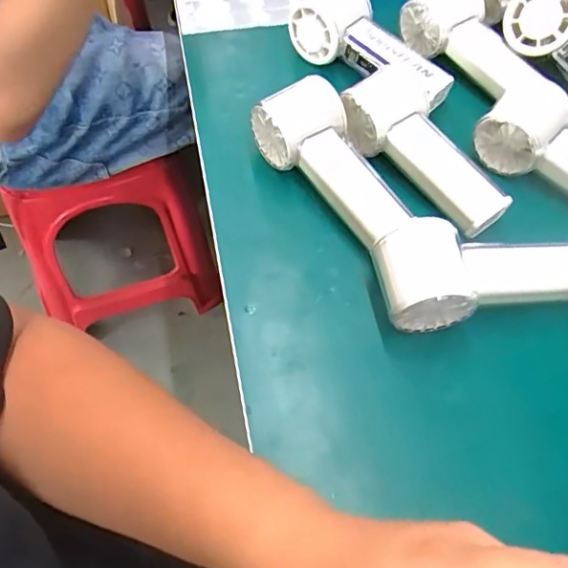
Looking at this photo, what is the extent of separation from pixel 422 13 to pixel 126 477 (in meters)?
0.452

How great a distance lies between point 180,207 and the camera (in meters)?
0.952

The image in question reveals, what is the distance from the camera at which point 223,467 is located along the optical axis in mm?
264

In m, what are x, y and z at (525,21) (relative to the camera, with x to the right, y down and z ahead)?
(0.203, -0.221, 0.458)

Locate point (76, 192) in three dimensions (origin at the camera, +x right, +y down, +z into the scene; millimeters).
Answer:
(-317, -140, 834)

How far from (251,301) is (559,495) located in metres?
0.225

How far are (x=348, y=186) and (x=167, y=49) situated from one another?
0.402 m

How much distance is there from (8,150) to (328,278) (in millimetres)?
488

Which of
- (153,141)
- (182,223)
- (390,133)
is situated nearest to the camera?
(390,133)

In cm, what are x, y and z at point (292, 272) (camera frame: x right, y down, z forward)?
(0.6, -0.9, 40.2)

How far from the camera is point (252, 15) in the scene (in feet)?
1.820

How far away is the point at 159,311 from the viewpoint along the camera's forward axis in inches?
44.87

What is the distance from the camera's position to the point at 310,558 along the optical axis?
8.50 inches

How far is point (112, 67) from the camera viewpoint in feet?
2.200

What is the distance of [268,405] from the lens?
351 mm

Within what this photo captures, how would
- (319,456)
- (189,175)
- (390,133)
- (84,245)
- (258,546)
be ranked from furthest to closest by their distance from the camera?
1. (84,245)
2. (189,175)
3. (390,133)
4. (319,456)
5. (258,546)

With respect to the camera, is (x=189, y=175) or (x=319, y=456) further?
(x=189, y=175)

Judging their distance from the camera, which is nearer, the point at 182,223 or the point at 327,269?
the point at 327,269

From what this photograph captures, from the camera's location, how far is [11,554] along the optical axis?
0.860 ft

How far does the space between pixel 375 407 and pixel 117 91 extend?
21.01 inches

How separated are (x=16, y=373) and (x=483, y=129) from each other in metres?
0.372

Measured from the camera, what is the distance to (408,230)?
36.2 cm

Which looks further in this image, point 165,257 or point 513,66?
point 165,257
